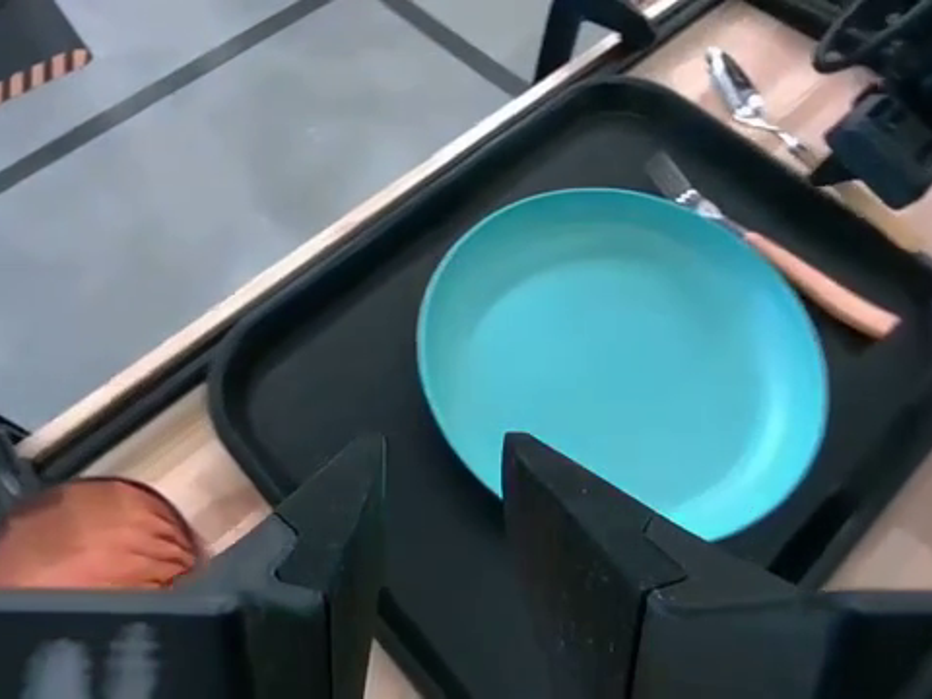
Question: Which way is the fork @ [859, 311], left or right of the gripper jaws?
A) right B) left
Answer: A

Question: How much farther forward along the gripper's pointing direction is the plate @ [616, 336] than the fingertips?
A) 82.1 cm B) 19.9 cm C) 51.2 cm D) 31.9 cm
Answer: D

Question: How much reach is still needed along the approach axis to get level with the tray @ [315, 385]?
A) 30.2 cm B) 50.3 cm
Answer: A

Question: How far to the left or right of where the gripper is pointing is the plate?
A) left: 14.3 cm B) right: 14.3 cm
Answer: B

